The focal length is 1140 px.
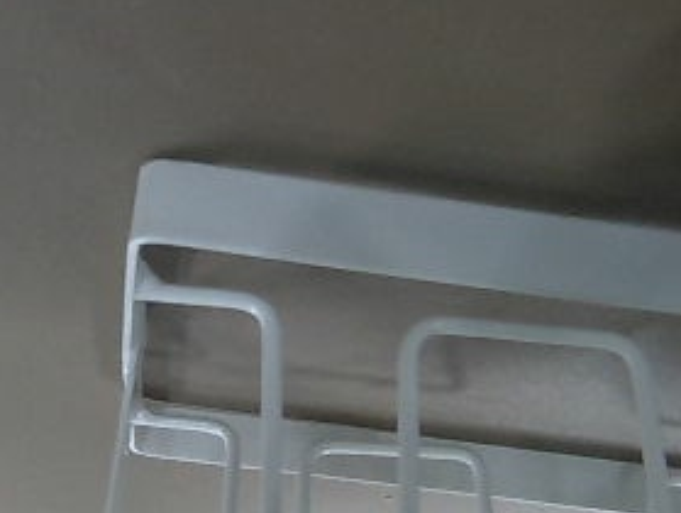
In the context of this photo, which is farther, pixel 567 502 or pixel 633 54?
pixel 567 502

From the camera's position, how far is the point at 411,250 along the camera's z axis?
0.595 ft

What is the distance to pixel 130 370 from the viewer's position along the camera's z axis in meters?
0.230

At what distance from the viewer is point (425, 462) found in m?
0.304

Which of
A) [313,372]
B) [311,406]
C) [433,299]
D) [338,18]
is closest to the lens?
[338,18]

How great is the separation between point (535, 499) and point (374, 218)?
0.147 meters

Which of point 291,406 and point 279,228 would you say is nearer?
point 279,228

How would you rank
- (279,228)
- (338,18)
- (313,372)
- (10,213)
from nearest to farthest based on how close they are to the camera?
(338,18)
(279,228)
(10,213)
(313,372)

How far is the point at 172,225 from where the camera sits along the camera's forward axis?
0.576 ft

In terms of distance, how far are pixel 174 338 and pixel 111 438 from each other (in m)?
0.089

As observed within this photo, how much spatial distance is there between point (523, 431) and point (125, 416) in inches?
4.21

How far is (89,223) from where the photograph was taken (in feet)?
0.671

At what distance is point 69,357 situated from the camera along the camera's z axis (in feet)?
0.887

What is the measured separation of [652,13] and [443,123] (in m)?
0.035

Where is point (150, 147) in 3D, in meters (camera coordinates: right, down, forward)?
(-0.030, -0.017, 0.179)

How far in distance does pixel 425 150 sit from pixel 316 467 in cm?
14.5

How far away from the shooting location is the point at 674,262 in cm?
18.8

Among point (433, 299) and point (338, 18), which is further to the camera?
point (433, 299)

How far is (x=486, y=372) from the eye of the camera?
0.854 ft

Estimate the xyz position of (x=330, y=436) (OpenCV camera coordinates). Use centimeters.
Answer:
(-0.3, 4.7, 29.8)

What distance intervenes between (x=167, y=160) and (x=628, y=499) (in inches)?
7.19

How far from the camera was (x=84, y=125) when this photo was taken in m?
0.174

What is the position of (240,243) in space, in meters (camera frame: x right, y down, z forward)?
(-0.016, -0.002, 0.177)
